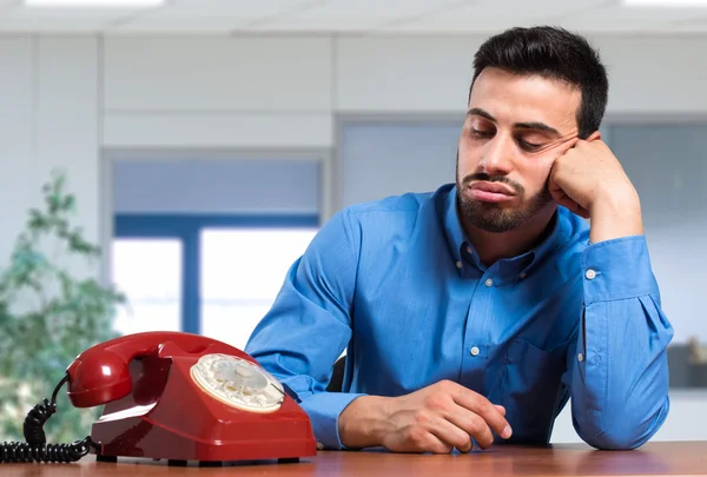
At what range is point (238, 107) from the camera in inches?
244

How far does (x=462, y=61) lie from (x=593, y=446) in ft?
16.3

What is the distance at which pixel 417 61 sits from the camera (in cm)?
624

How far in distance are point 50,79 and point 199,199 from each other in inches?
153

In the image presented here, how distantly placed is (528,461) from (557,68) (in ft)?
2.16

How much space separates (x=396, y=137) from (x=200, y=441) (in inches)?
209

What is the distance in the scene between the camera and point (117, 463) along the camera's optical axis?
1159 millimetres

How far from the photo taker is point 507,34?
1.62 metres

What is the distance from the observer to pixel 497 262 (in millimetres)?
1598

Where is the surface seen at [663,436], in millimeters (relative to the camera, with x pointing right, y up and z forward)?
(1773, -1130, 6125)

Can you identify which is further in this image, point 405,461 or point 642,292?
point 642,292

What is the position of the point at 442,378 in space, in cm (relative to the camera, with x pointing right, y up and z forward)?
(13, -21, 161)

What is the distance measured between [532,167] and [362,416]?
453 mm

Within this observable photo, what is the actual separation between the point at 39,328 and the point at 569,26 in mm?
3403

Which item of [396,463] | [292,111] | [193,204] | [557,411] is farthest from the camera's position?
[193,204]

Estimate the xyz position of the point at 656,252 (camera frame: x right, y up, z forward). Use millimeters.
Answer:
(1775, -83, 6277)

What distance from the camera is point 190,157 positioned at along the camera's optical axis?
621 cm

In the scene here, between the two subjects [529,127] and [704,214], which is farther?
[704,214]

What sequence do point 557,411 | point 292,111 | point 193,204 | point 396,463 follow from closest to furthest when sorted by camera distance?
point 396,463
point 557,411
point 292,111
point 193,204

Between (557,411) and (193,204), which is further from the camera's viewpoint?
(193,204)

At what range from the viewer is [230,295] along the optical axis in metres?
9.06

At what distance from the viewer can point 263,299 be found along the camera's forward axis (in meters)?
9.38

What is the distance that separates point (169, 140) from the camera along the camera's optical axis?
20.3 feet
